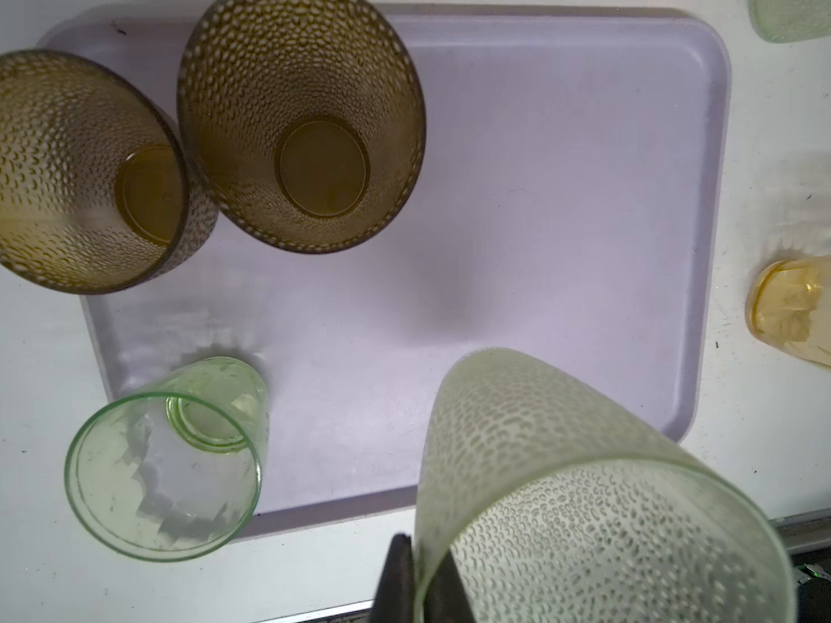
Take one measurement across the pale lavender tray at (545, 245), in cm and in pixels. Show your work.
Real span ≈ 38.9 cm
Opposite edges: (92, 332), (718, 178)
Apparent span = √((718 - 92)² + (332 - 178)²) = 645 px
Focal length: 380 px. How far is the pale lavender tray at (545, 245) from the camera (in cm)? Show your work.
Depth = focal length · real span / apparent span = 380 · 38.9 / 645 = 22.9 cm
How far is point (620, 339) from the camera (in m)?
0.273
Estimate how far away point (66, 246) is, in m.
0.160
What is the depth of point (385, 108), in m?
0.157
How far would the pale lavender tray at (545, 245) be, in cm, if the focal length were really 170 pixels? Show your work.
Depth = focal length · real span / apparent span = 170 · 38.9 / 645 = 10.3 cm
